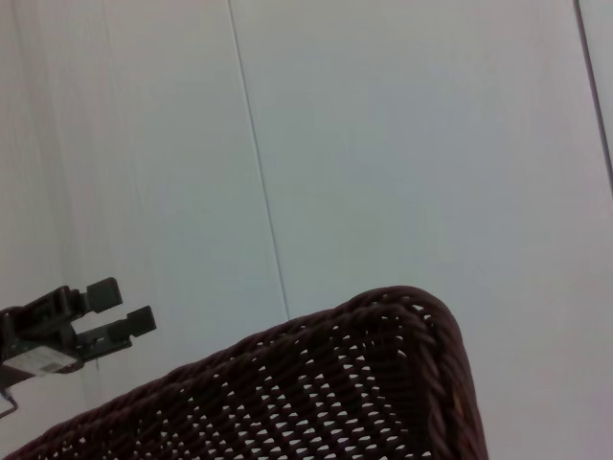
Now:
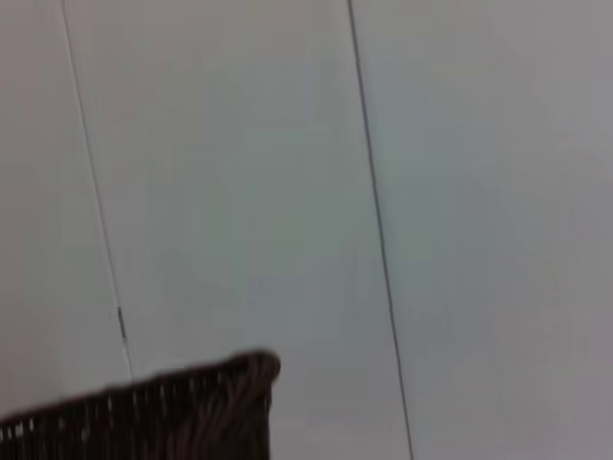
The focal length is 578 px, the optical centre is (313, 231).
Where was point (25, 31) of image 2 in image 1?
[207, 107]
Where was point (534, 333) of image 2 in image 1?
out of view
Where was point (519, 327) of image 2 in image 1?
out of view
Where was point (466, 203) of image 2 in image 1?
out of view
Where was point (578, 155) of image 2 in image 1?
out of view
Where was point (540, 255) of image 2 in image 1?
out of view
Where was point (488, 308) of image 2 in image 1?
out of view
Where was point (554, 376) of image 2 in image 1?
out of view
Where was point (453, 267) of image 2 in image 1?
out of view
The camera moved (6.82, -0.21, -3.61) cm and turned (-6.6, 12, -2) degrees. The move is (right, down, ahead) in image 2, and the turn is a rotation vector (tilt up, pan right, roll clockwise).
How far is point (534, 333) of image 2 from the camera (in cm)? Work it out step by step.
In image 1: out of view, so can't triangulate
Depth ≈ 40.0 cm
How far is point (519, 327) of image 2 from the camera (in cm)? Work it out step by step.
In image 1: out of view, so can't triangulate
Depth ≈ 40.6 cm
